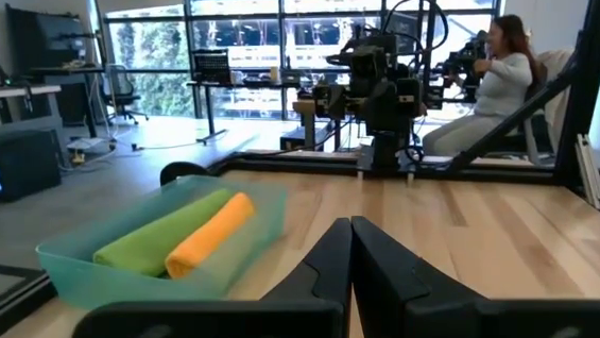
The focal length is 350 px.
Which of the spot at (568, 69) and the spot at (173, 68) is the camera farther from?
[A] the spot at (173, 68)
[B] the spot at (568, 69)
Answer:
[A]
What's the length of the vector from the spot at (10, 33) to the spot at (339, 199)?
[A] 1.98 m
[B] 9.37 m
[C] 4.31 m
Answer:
[C]
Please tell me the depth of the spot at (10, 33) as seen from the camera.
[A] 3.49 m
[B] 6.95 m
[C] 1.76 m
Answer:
[A]
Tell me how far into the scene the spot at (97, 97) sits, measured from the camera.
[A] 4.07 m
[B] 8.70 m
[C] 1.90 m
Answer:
[A]
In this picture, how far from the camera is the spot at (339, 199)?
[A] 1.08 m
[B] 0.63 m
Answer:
[B]
